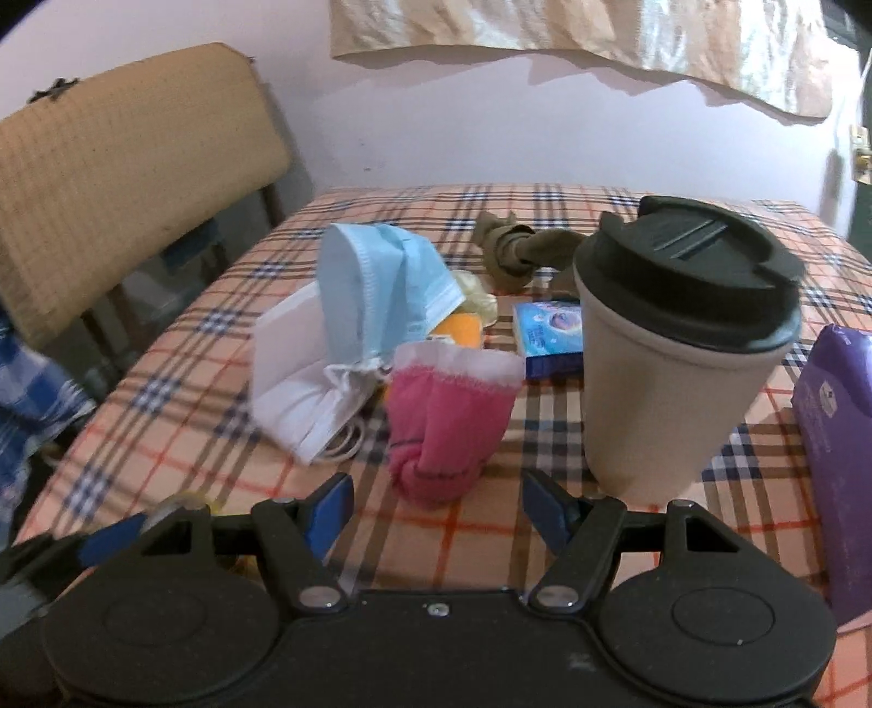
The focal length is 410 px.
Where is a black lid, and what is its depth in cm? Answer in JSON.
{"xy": [697, 274], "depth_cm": 9.2}
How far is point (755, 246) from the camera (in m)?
0.104
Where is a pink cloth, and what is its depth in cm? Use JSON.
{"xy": [452, 396], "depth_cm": 17.0}
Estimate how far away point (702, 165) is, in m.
0.749
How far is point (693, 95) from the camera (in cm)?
63.8
